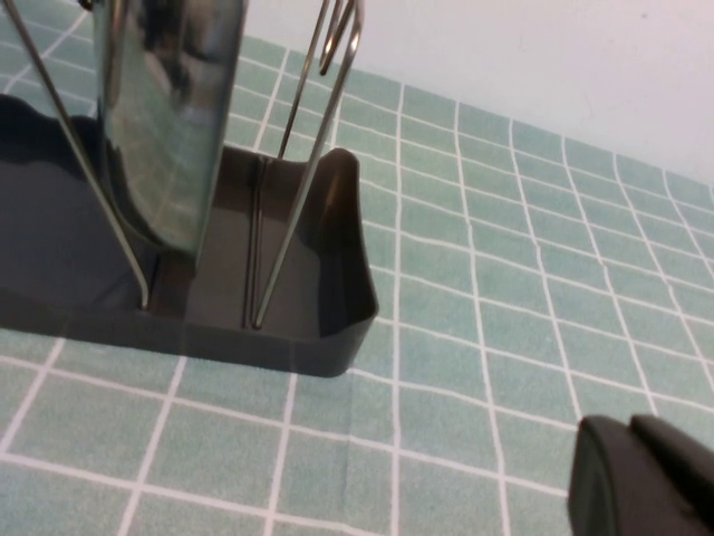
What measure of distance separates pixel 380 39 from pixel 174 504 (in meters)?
0.40

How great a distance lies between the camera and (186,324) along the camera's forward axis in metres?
0.28

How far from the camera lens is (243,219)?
14.64 inches

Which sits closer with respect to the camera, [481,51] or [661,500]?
[661,500]

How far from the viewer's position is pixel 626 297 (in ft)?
1.44

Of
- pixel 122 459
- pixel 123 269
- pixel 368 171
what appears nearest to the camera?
pixel 122 459

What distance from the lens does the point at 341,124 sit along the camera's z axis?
47.4 cm

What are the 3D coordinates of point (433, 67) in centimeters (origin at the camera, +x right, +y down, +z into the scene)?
(6.3, -17.2, 54.5)

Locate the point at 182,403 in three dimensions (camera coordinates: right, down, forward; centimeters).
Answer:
(-6.9, 4.9, 27.4)

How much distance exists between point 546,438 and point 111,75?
0.813 feet

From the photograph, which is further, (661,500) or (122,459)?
(122,459)

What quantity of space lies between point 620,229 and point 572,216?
0.04m

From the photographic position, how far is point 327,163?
384 mm

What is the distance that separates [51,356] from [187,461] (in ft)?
0.23

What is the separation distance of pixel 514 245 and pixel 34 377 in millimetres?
295

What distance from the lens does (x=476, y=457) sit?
0.31 m

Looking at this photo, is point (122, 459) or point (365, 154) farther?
point (365, 154)

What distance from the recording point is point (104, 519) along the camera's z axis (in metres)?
0.23

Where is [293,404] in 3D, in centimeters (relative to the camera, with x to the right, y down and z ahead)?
(-2.6, 5.3, 29.2)

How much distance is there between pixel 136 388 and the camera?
27.3 cm

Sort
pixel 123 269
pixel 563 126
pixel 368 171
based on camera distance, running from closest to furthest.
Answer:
pixel 123 269 < pixel 368 171 < pixel 563 126

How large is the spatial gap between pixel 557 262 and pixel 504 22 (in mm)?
200

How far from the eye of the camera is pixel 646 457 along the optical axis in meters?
0.10
